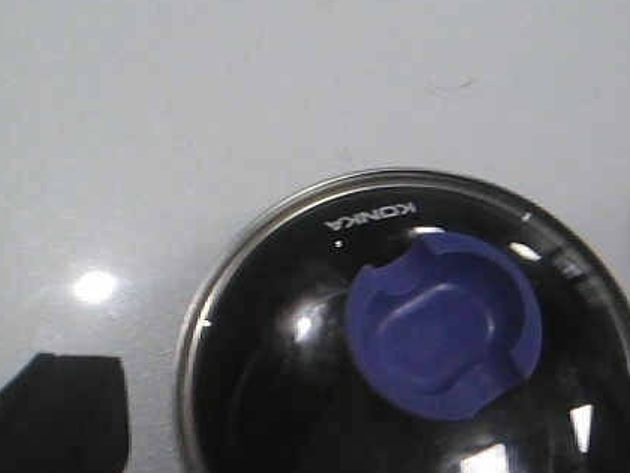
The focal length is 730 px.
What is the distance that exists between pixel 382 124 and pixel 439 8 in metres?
0.10

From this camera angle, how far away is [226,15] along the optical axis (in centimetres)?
46.6

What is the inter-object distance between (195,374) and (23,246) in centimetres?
16.7

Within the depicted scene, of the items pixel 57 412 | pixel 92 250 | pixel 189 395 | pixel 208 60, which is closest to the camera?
pixel 57 412

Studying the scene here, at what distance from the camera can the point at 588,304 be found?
279 mm

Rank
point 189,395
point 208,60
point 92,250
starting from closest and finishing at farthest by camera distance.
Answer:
point 189,395 < point 92,250 < point 208,60

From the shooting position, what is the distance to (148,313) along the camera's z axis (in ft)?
1.21

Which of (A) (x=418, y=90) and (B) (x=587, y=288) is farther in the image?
(A) (x=418, y=90)

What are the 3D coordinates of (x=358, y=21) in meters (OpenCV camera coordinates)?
(0.028, -0.136, 0.466)

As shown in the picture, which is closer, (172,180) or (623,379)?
(623,379)

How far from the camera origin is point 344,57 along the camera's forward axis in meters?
0.45

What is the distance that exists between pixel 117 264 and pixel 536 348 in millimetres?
234

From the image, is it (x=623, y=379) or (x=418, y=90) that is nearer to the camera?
(x=623, y=379)

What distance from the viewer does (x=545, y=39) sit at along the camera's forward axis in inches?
18.19

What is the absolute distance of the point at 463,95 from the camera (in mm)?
439

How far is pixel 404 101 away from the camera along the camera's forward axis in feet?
1.43

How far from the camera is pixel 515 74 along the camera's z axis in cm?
44.8

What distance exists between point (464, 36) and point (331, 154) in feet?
0.41

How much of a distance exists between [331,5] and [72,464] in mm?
426

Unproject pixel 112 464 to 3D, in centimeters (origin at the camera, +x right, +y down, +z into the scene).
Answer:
(-2.7, 3.0, 10.0)

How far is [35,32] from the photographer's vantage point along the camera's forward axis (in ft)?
1.50

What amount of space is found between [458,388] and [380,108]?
9.76 inches

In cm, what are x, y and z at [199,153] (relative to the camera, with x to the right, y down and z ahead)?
(-6.4, -4.6, 41.5)
